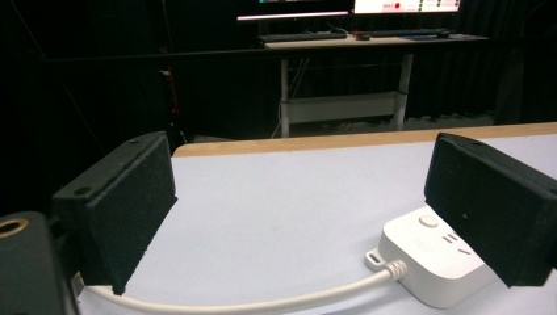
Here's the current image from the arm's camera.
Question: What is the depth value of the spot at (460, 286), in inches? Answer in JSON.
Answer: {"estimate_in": 8.0}

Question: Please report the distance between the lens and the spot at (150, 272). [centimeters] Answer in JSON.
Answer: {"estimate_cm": 25.0}

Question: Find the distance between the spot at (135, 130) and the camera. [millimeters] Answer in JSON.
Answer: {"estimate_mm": 1423}

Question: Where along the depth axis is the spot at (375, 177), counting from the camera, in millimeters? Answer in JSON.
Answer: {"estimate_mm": 380}

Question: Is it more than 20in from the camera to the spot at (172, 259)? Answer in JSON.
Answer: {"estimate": false}

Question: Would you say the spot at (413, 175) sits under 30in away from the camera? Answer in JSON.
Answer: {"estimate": true}

